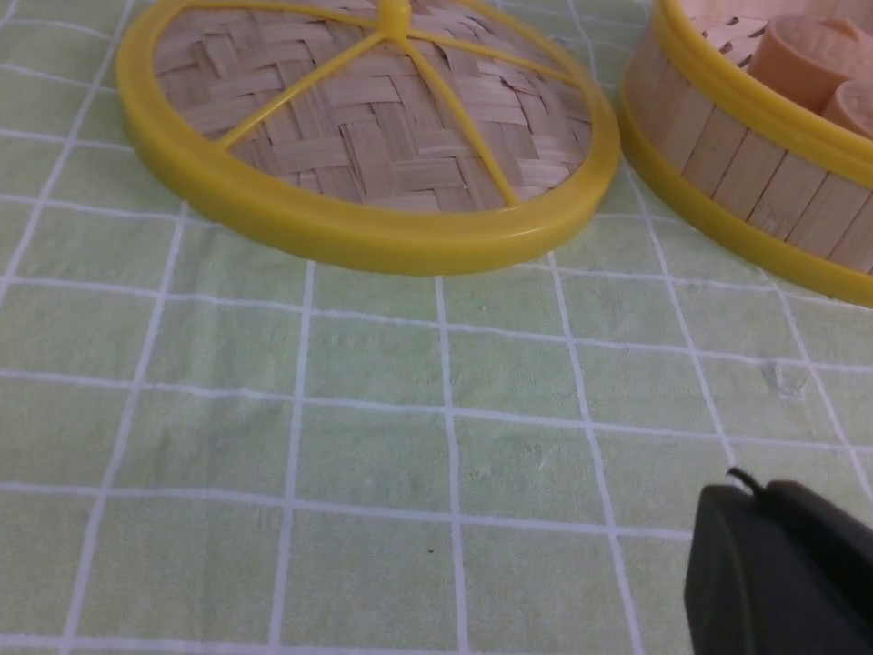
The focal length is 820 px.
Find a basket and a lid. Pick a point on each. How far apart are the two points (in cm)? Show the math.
Basket: at (384, 130), depth ≈ 31.7 cm
Lid: at (291, 78), depth ≈ 32.3 cm
Difference in the image plane ≈ 4.3 cm
Depth difference = 32.3 − 31.7 = 0.6 cm
Straight-line distance = √(difference in the image plane² + depth difference²) = √(4.3² + 0.6²) = 4.3 cm
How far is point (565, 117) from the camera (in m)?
0.36
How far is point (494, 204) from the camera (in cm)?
31.4
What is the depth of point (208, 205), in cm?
29.8
